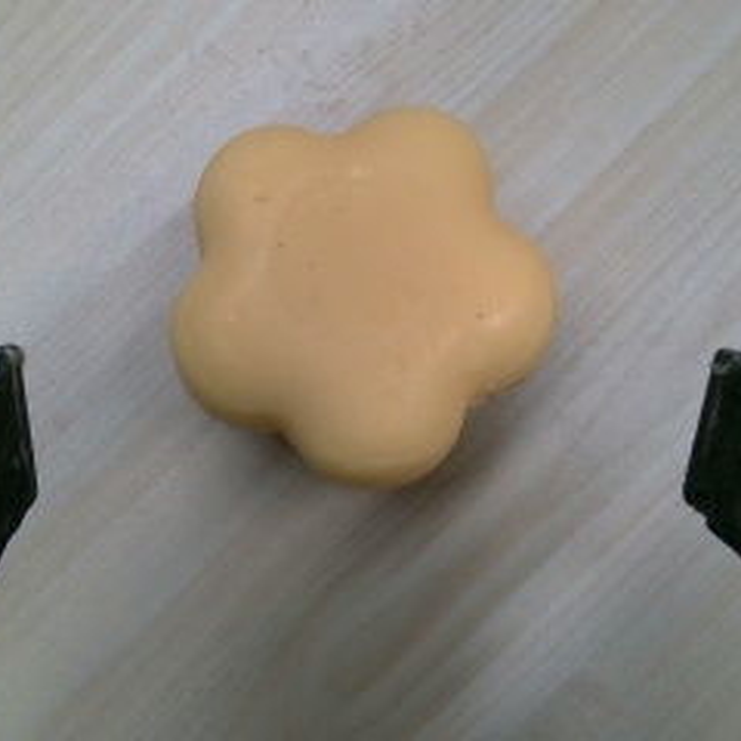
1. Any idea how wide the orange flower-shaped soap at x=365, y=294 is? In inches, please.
Roughly 2.4 inches.
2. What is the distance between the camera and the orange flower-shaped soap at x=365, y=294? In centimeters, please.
Roughly 10.3 centimeters.
